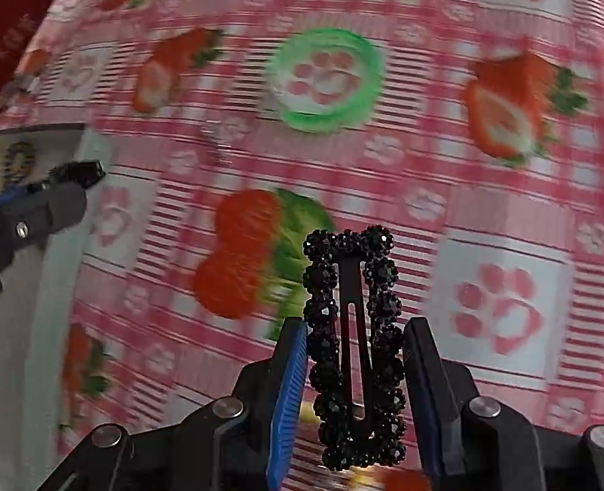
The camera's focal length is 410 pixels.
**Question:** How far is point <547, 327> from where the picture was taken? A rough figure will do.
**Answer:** 18 centimetres.

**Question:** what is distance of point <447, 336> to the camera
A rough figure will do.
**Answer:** 19 centimetres.

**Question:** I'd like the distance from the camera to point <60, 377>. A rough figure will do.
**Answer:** 24 centimetres.

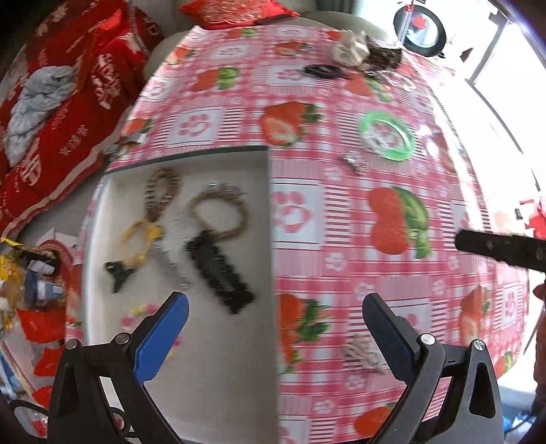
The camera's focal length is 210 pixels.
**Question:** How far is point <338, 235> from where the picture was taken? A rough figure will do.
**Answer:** 20 centimetres.

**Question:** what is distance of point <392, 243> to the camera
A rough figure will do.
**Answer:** 19 centimetres.

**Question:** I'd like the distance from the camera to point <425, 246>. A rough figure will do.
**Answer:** 19 centimetres.

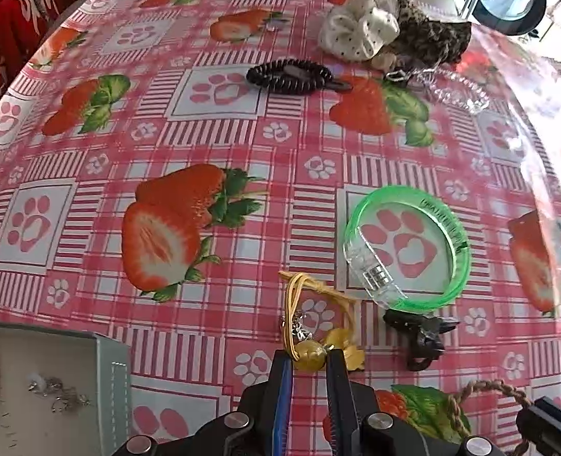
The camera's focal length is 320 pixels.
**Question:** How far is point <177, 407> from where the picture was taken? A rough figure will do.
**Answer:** 13 centimetres.

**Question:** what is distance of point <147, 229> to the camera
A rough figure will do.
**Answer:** 18 centimetres.

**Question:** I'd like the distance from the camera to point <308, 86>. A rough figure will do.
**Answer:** 23 centimetres.

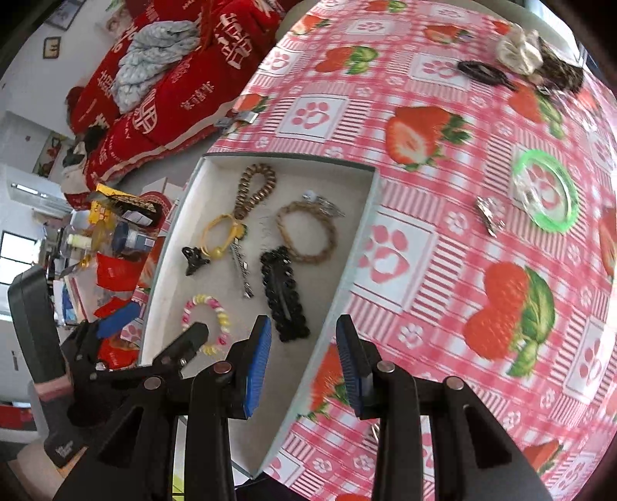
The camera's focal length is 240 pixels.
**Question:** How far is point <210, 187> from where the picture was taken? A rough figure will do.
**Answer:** 27 centimetres.

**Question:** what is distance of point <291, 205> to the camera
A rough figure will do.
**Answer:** 21 centimetres.

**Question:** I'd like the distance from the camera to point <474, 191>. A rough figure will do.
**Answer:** 15 centimetres.

